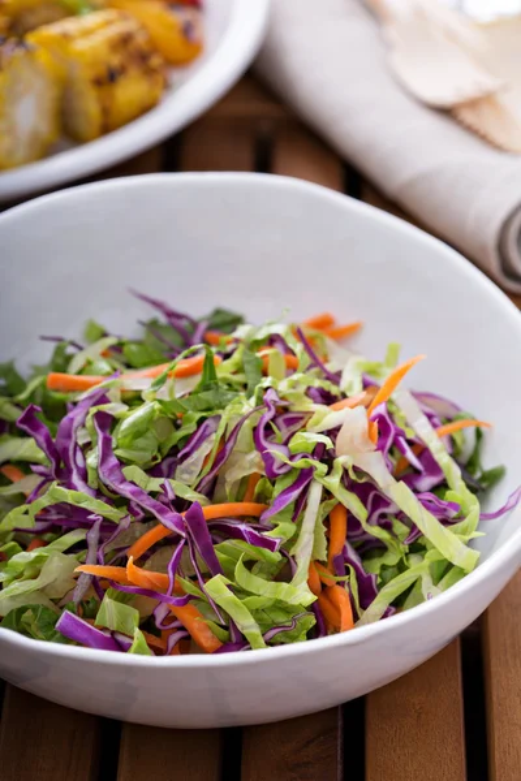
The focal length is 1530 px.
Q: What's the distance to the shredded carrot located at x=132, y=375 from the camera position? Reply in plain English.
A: The shredded carrot located at x=132, y=375 sits about 558 mm away.
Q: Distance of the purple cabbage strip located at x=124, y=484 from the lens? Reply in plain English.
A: 507 mm, roughly.
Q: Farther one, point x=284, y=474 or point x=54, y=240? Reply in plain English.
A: Looks like point x=54, y=240.
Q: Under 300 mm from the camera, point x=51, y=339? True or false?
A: False.
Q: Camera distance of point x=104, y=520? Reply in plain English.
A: I'd say 507 mm.
